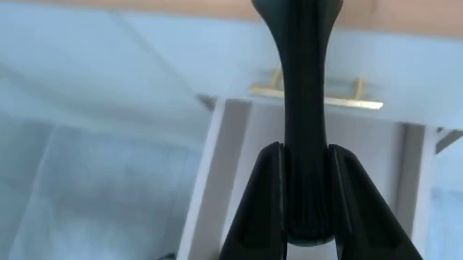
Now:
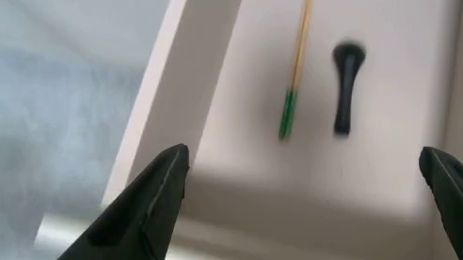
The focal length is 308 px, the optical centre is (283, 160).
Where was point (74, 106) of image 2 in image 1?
[122, 163]
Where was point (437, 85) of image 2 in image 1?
[395, 182]
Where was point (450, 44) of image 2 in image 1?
[405, 151]
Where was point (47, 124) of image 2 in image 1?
[102, 178]
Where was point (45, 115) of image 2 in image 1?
[100, 171]
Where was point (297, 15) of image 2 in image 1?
hidden
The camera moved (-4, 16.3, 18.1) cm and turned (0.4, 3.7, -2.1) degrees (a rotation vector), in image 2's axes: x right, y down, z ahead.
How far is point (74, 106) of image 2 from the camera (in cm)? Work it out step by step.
Same point in image 1: (122, 163)
Lens distortion: small
With the camera's turn undone = (122, 163) rotated by (-0.4, -3.7, 2.1) degrees = (96, 159)
Parallax in y = 159 - 106 = 53 px
Pixels from centre = 159 - 160 = -1 px
Depth = (focal length * move down - pixels from centre * move ahead) / parallax = (308 * 16.3 - (-1) * 18.1) / 53 = (5020.4 - (-18.1)) / 53 = 5038.5 / 53 = 95.1 cm
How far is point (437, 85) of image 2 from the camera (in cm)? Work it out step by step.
Same point in image 1: (395, 182)
Lens distortion: small
With the camera's turn undone = (395, 182) rotated by (-0.4, -3.7, 2.1) degrees = (372, 187)
Parallax in y = 187 - 85 = 102 px
Pixels from centre = 187 - 160 = 27 px
Depth = (focal length * move down - pixels from centre * move ahead) / parallax = (308 * 16.3 - 27 * 18.1) / 102 = (5020.4 - 488.7) / 102 = 4531.7 / 102 = 44.4 cm
